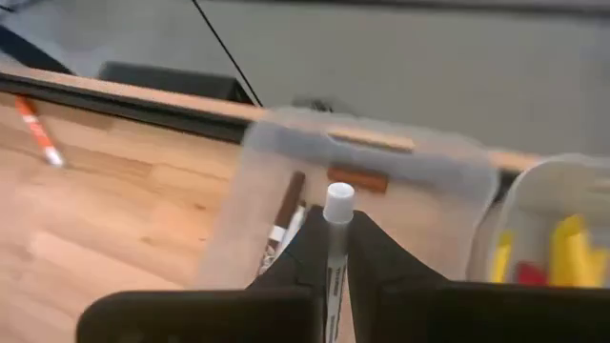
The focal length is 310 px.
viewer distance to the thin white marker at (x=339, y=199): 93 mm
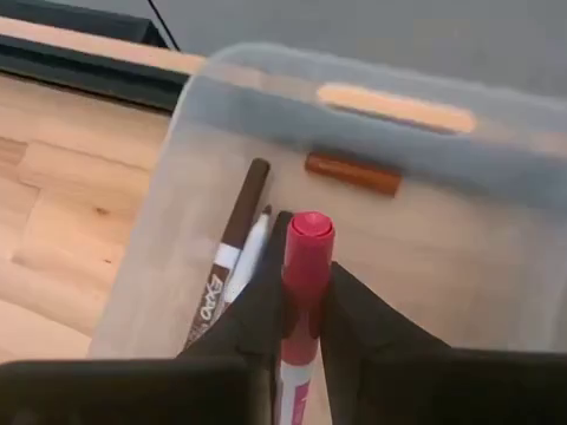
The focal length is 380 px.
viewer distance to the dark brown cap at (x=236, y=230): 189 mm
